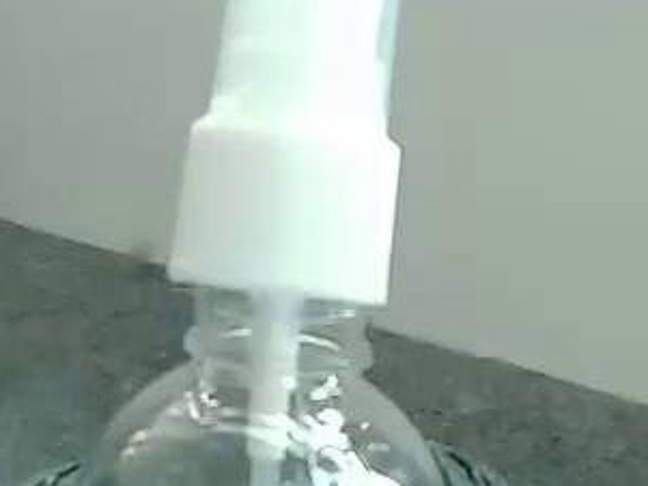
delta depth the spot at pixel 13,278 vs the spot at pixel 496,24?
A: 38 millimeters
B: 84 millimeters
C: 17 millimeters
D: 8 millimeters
B
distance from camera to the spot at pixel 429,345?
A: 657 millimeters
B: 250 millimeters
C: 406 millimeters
C
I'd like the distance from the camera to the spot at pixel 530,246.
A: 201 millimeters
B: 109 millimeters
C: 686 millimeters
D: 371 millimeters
D
